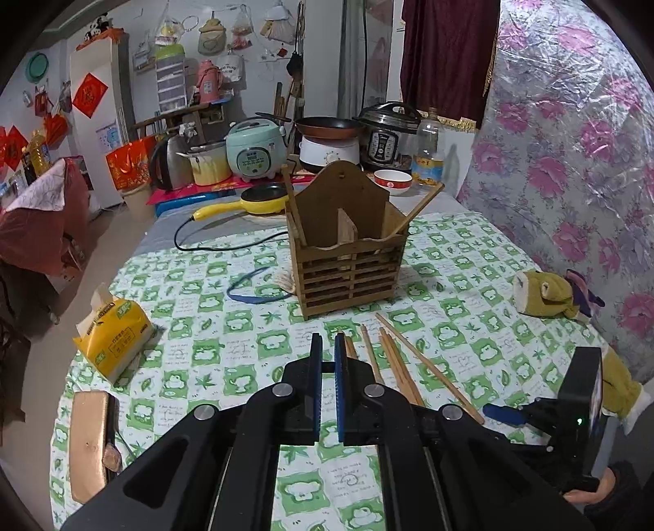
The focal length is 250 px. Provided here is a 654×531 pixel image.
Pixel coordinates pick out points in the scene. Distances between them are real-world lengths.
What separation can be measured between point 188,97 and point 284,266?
6.435 feet

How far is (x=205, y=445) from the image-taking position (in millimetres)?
52

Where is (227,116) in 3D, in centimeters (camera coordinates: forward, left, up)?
(180.7, 91.2, 147.5)

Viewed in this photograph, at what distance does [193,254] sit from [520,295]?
654mm

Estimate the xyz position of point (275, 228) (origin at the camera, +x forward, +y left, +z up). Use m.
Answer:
(0.560, 0.120, 0.114)

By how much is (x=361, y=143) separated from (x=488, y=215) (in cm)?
53.6

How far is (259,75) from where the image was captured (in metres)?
1.623

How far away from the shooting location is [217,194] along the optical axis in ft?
2.624

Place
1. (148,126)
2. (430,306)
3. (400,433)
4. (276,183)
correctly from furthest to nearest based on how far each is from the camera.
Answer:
1. (148,126)
2. (276,183)
3. (430,306)
4. (400,433)

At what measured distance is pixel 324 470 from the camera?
194 millimetres

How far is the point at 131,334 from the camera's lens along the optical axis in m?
0.265

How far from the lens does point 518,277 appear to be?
371 mm

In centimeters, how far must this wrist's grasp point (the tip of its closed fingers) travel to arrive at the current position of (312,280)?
18.5

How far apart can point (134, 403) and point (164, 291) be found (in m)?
0.226

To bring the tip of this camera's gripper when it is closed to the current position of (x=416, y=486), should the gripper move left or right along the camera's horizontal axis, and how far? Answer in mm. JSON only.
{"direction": "right", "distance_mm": 21}

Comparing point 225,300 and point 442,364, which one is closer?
point 442,364

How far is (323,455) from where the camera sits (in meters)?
0.208

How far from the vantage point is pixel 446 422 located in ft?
0.202

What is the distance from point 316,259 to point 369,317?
12.0cm

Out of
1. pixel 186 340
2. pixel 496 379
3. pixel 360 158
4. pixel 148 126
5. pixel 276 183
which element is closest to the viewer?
pixel 496 379

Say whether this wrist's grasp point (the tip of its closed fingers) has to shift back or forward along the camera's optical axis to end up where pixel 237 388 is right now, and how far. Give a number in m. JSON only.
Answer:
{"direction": "forward", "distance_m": 0.133}

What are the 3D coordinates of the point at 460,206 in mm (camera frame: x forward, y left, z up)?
(688, -415, 227)

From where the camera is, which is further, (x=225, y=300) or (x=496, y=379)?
(x=225, y=300)

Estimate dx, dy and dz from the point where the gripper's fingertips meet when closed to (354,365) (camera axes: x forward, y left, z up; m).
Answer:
(-0.034, -0.011, 0.000)

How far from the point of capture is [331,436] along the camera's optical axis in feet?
0.735

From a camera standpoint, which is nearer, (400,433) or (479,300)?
(400,433)

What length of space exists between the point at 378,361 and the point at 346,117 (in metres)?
2.310
